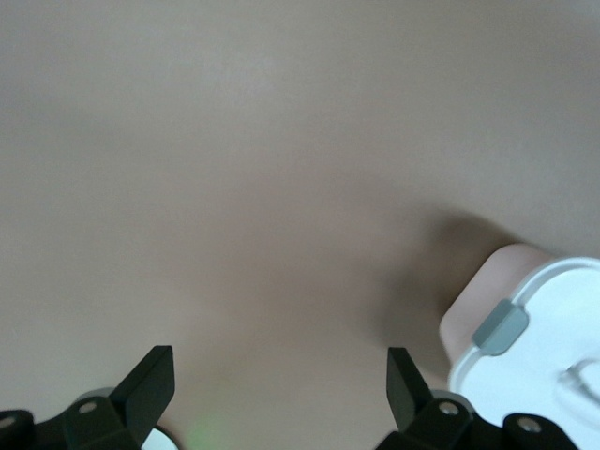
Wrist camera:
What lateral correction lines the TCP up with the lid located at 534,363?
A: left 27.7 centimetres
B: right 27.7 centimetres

B

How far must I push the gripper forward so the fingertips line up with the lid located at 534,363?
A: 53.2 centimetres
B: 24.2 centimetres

B

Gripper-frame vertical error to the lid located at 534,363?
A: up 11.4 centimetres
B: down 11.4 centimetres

B

